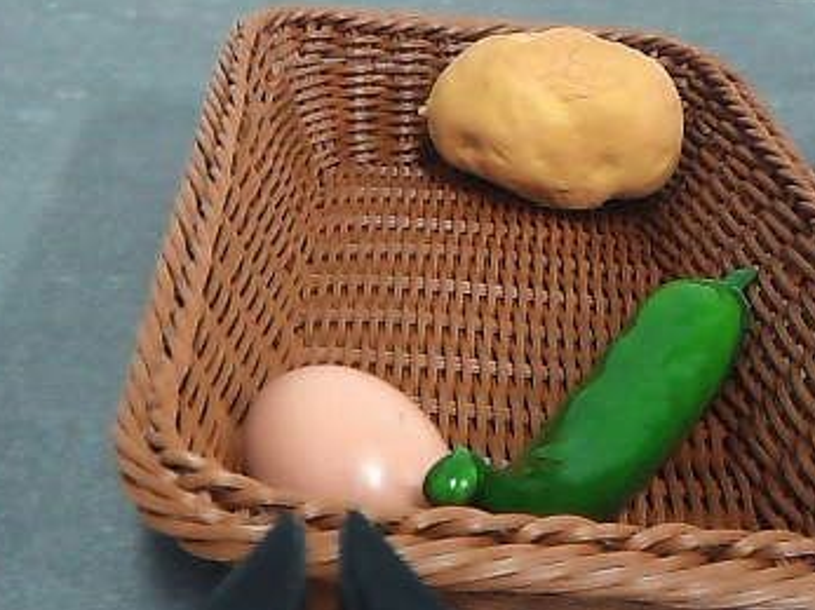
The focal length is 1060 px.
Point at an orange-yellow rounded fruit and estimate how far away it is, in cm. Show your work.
Pixel: (560, 113)
Opposite edges: (448, 66), (676, 167)
Apparent size = √((676 − 448)² + (167 − 66)²) = 249 px
True size ≈ 9.0 cm
Depth = focal length × true size / apparent size = 1060 × 9.0 / 249 = 38.3 cm
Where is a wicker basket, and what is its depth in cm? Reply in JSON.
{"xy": [257, 240], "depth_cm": 32.4}
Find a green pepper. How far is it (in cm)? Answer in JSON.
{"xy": [625, 402], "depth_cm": 27.5}
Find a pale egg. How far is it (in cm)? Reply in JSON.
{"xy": [344, 439], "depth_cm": 24.0}
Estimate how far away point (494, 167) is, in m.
0.39
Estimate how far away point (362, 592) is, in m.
0.10
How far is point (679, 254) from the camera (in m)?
0.38
